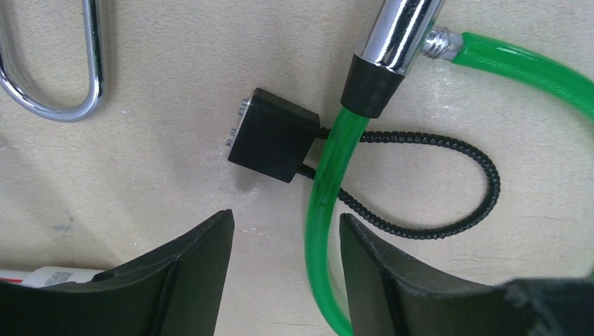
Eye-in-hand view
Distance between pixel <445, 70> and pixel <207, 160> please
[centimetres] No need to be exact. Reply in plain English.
Looks like 12 centimeters.

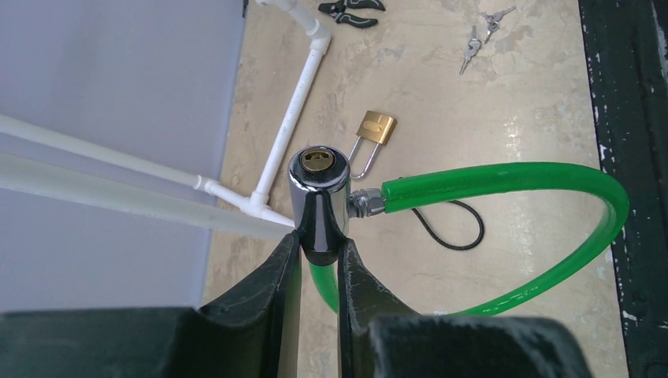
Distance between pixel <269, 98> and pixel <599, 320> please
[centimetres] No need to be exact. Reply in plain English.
Looks like 67 centimeters.

